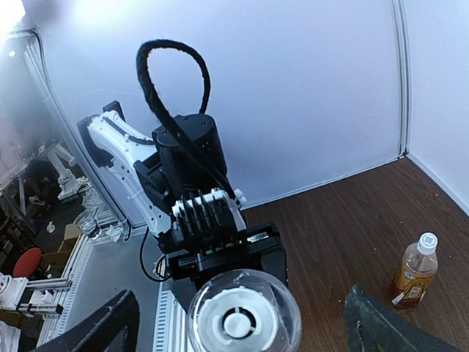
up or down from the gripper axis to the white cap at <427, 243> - down
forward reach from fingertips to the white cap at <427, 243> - 6.1 inches
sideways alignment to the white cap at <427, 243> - 10.8 inches right
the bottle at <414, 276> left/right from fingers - 10.9 inches right
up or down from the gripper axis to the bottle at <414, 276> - down
